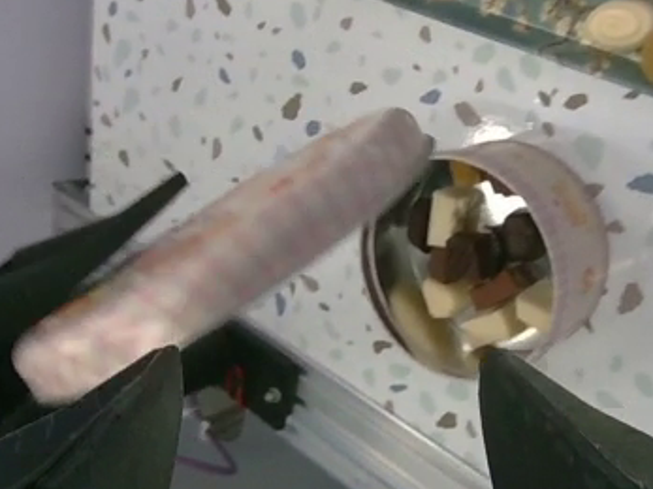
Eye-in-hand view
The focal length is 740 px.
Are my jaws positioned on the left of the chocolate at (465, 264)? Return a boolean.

True

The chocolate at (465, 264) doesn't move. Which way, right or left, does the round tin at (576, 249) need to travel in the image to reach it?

Left.

